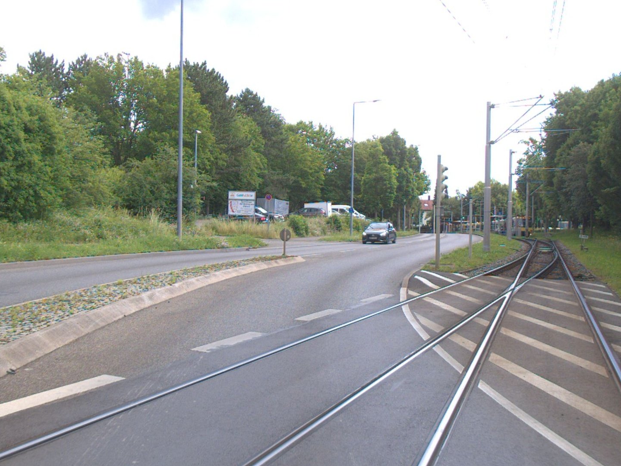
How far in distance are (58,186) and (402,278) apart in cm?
1604

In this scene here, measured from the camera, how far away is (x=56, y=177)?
92.2 ft

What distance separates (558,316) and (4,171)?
784 inches

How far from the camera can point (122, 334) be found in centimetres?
859

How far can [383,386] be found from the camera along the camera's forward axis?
21.6ft

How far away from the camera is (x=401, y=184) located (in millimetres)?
75977

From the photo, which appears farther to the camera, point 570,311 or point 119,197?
point 119,197

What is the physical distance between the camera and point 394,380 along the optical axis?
687 centimetres

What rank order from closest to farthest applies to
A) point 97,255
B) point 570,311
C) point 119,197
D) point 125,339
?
point 125,339
point 570,311
point 97,255
point 119,197

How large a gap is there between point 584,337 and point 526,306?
3.43 metres

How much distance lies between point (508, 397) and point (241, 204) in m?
45.2

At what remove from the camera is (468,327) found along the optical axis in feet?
34.4

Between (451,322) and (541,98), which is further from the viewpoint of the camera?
(541,98)

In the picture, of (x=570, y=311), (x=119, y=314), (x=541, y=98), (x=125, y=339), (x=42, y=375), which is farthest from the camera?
(x=541, y=98)

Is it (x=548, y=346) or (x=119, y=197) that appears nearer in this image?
(x=548, y=346)

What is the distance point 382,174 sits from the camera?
203ft

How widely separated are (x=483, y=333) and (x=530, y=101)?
26.2 metres

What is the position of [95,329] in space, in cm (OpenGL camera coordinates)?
(-271, -116, -873)

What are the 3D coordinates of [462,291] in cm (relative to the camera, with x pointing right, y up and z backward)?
(348, -128, -1615)

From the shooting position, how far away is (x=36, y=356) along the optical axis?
6974mm

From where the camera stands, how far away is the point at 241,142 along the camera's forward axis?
243ft

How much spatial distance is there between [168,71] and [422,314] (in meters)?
55.9

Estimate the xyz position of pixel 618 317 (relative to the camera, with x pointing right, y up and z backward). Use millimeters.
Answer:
(5228, -1372, -12047)
